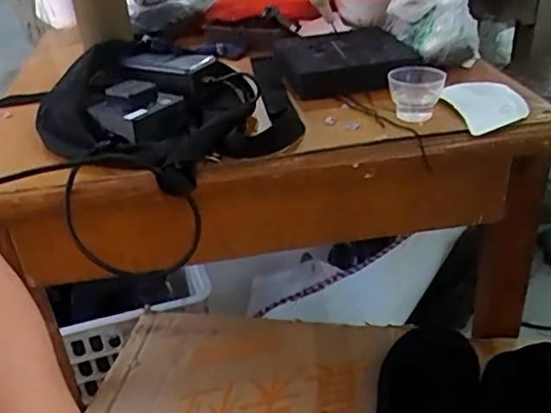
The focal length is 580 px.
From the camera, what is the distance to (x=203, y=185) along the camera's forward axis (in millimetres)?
538

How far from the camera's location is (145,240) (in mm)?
540

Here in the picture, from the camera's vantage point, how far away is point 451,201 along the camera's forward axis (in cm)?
59.2

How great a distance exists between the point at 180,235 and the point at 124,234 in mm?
58

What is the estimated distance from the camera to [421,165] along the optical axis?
559 mm

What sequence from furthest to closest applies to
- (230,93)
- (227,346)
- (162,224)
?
(227,346) → (230,93) → (162,224)

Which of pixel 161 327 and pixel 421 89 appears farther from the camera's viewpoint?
pixel 161 327

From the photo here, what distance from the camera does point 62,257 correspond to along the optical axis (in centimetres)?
57.9

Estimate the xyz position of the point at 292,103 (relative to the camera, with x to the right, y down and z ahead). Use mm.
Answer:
(19, -114, 641)

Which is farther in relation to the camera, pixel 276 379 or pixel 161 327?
pixel 161 327

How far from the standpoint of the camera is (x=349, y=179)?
1.816ft

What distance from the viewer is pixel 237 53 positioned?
2.662ft

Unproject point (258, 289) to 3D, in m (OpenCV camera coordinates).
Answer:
(-0.037, 0.178, 1.253)

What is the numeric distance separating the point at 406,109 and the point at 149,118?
255 mm

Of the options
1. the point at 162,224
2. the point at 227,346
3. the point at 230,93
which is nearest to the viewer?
the point at 162,224

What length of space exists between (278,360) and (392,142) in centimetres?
31.0

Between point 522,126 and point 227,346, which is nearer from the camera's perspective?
point 522,126

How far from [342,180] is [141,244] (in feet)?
0.648

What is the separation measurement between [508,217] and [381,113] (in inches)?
9.21

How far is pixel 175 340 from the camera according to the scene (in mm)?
738

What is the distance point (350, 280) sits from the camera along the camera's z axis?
3.435 feet

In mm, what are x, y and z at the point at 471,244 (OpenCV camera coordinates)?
(342, 66, 1014)

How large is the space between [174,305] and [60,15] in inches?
21.71
